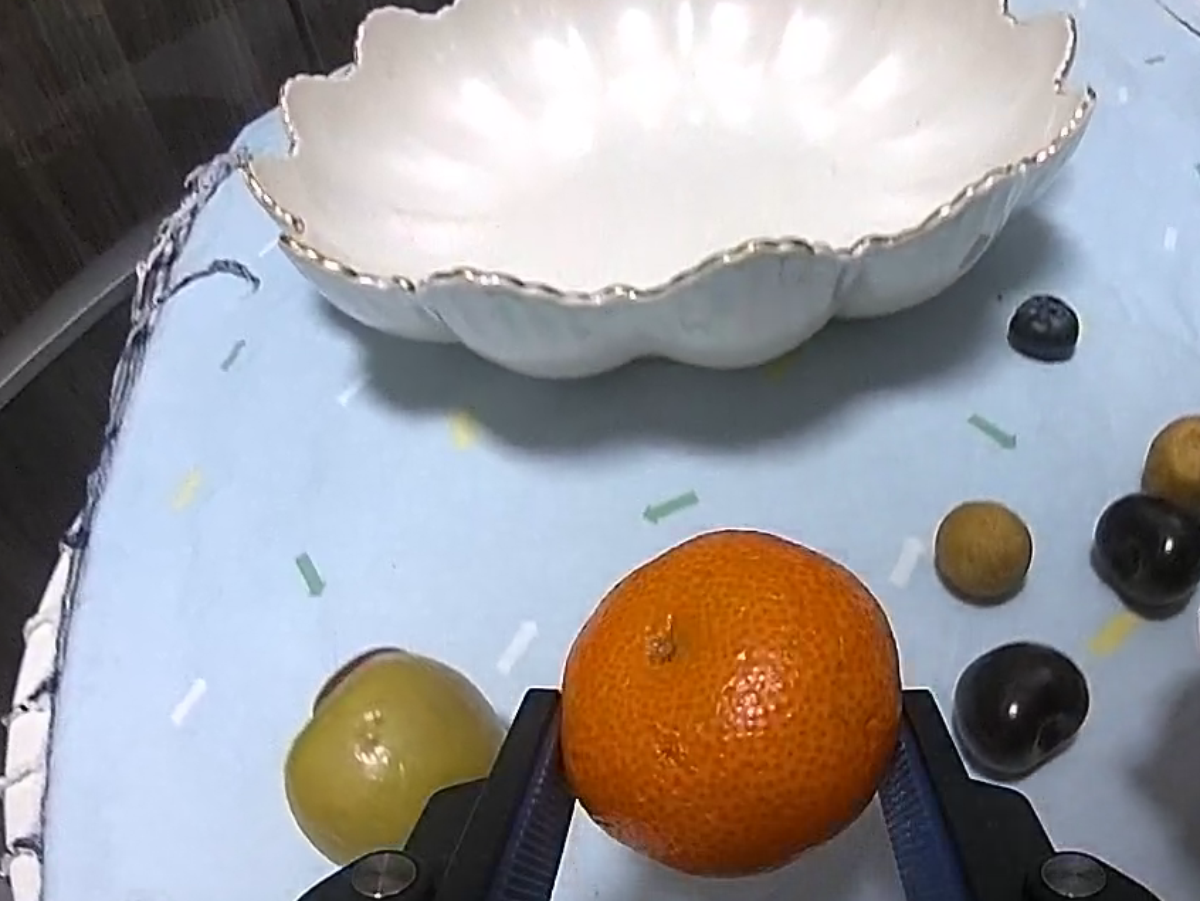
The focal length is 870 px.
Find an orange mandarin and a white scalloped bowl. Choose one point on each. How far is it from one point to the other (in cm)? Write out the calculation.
Orange mandarin: pixel (734, 700), depth ≈ 9.9 cm
White scalloped bowl: pixel (681, 319), depth ≈ 19.8 cm
Difference across the image ≈ 6.4 cm
Depth difference = 19.8 − 9.9 = 9.9 cm
Straight-line distance = √(difference across the image² + depth difference²) = √(6.4² + 9.9²) = 11.8 cm
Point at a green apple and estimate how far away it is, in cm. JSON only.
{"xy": [376, 761], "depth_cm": 14.6}
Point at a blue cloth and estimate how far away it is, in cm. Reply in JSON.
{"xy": [397, 490], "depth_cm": 24.0}
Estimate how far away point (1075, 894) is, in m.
0.073
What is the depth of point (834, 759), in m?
0.100
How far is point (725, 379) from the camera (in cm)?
25.6
